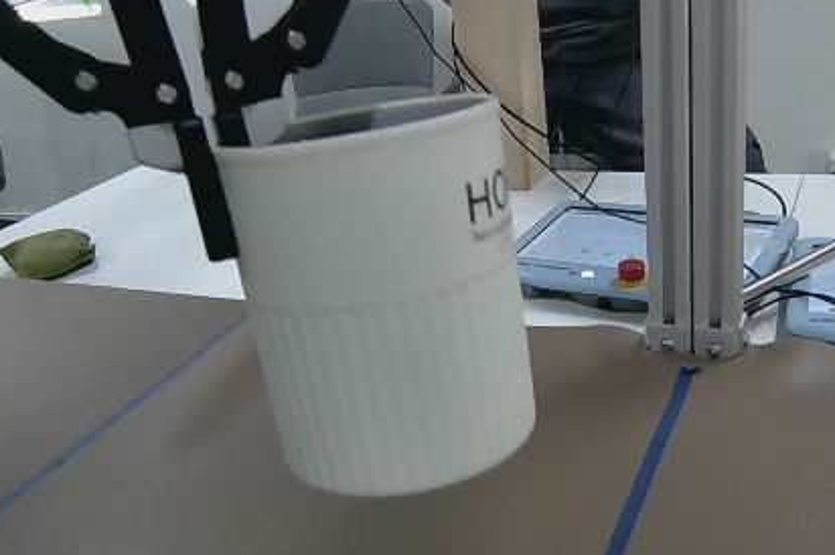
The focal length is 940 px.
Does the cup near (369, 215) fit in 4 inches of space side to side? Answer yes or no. yes
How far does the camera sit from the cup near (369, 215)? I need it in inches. approx. 9.3 inches
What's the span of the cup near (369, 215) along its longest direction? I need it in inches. approx. 4.6 inches
